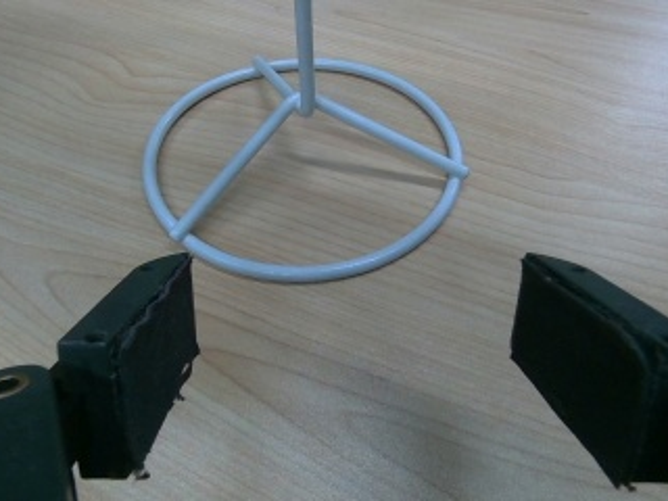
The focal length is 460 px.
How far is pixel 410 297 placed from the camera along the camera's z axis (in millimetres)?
156

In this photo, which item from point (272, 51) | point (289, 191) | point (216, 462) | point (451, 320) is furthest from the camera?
point (272, 51)

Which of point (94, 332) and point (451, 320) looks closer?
point (94, 332)

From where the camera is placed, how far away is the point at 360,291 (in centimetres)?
15.7

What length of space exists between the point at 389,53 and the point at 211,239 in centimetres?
15.0

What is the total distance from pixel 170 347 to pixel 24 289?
4.31 inches

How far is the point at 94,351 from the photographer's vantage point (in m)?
0.061

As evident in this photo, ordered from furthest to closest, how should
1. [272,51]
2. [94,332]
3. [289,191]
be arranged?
1. [272,51]
2. [289,191]
3. [94,332]

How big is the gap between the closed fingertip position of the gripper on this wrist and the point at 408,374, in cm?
4.6

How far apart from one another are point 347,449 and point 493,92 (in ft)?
0.601

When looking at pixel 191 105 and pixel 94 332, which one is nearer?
pixel 94 332

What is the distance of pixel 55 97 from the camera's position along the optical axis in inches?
8.75

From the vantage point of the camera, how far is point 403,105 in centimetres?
22.0

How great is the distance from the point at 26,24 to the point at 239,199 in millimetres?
208

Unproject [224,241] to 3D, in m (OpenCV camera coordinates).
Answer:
(-0.041, -0.003, 0.169)

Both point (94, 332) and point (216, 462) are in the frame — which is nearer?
point (94, 332)

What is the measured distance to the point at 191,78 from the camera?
0.233 meters

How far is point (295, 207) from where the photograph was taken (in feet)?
0.589

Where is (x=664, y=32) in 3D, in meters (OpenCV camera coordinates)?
(0.187, -0.124, 0.264)

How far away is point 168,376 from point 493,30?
26.6 cm

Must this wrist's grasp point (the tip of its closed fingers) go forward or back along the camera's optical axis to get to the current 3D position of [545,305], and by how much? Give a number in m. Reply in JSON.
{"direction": "back", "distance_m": 0.024}

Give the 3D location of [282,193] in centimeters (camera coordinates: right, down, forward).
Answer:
(-2.1, -2.3, 18.4)

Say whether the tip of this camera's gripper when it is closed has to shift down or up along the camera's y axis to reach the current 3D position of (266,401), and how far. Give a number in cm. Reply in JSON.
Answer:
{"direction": "down", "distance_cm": 3.9}

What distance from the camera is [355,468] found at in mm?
123

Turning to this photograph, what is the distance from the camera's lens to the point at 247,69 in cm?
22.9

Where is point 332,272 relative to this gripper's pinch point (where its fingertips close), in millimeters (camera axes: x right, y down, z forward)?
(-4, 1, 45)

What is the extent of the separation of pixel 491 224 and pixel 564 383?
0.326 feet
